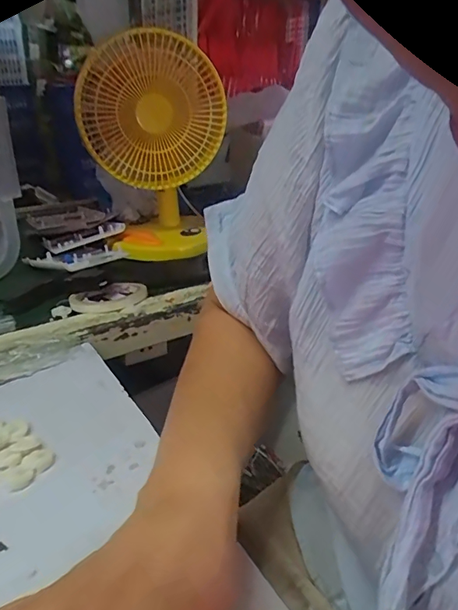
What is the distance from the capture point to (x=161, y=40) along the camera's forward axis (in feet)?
2.148

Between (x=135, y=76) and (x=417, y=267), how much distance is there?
0.585 metres

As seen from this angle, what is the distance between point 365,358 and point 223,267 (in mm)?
165

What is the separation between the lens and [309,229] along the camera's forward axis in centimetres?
27.4

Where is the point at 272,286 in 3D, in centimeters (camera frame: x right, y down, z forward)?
(2.9, -1.2, 31.4)

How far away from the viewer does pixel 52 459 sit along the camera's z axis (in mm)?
383

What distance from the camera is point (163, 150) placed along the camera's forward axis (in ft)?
2.361

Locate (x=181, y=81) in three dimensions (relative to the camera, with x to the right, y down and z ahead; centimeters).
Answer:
(-6.9, -32.1, 68.3)

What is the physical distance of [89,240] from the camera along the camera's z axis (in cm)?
78.8

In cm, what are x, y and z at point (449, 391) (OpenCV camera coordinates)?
(8.8, 3.5, 19.1)

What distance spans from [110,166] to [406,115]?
55.4cm

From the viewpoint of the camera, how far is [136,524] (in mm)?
227

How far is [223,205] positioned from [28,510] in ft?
0.908

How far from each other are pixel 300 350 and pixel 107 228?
0.583 m

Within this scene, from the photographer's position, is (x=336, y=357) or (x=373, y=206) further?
(x=336, y=357)

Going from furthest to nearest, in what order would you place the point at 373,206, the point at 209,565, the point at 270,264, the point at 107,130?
the point at 107,130 → the point at 270,264 → the point at 373,206 → the point at 209,565

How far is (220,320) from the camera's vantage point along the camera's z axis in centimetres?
38.8

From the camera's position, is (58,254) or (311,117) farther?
(58,254)

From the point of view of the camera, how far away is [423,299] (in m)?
0.214

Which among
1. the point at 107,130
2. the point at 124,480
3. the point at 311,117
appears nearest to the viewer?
the point at 311,117

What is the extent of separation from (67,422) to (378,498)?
0.938 ft

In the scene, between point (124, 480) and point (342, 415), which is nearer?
point (342, 415)

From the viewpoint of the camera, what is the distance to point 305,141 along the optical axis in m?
0.258
